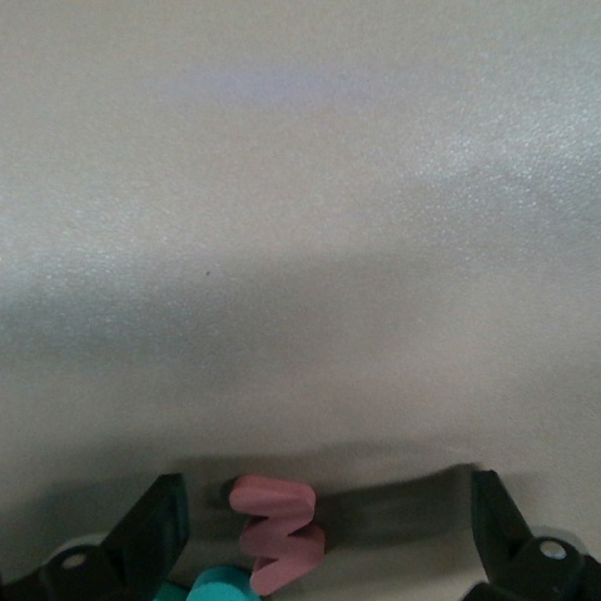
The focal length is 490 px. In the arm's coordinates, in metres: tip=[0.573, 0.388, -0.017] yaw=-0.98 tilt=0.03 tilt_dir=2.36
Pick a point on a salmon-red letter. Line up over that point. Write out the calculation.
Salmon-red letter: pixel (278, 532)
Where the gripper would land: (330, 478)
Offset right in the image ≈ -0.013 m
Offset up in the image ≈ -0.006 m
Image right, in the arm's axes = (cos(yaw), sin(yaw)) = (cos(-0.98), sin(-0.98)) = (0.557, -0.830)
Image up, in the arm's axes = (-sin(yaw), cos(yaw)) = (0.830, 0.557)
Move = offset right × image right + offset up × image up = -0.013 × (0.557, -0.830) + (-0.006) × (0.830, 0.557) = (-0.012, 0.007) m
Target = tip + move = (0.573, 0.388) + (-0.012, 0.007) = (0.561, 0.395) m
Distance to move = √((-0.012)² + 0.007²) = 0.014 m
Lined up before the move (within 0.02 m)? 0.014 < 0.02, so yes
